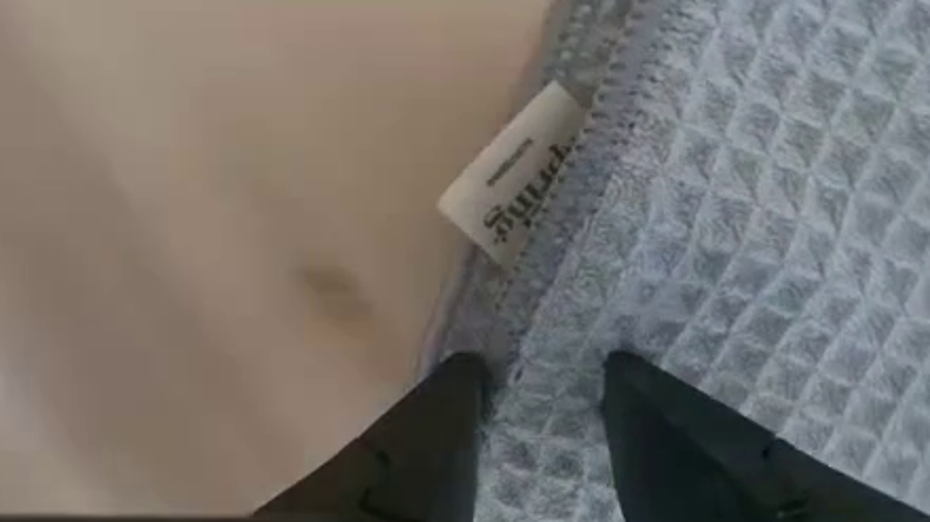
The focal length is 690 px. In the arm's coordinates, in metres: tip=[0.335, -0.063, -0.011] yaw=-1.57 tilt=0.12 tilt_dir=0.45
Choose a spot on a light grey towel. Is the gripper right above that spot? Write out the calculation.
Light grey towel: at (857, 193)
Where the gripper would land: (542, 377)
Gap right in the picture ≈ 0.045 m
Gap up in the picture ≈ 0.030 m
Picture right, in the arm's axes = (cos(yaw), sin(yaw)) = (cos(-1.57), sin(-1.57)) = (0.001, -1.000)
Picture up, in the arm's axes = (-sin(yaw), cos(yaw)) = (1.000, 0.001)
Move = gap right × picture right + gap up × picture up = 0.045 × (0.001, -1.000) + 0.030 × (1.000, 0.001) = (0.030, -0.045) m
New position = tip + move = (0.335, -0.063) + (0.030, -0.045) = (0.365, -0.108) m
Length of the move = √(0.030² + (-0.045)²) = 0.054 m
Lined up (within 0.02 m)? 0.054 ≥ 0.02, so no
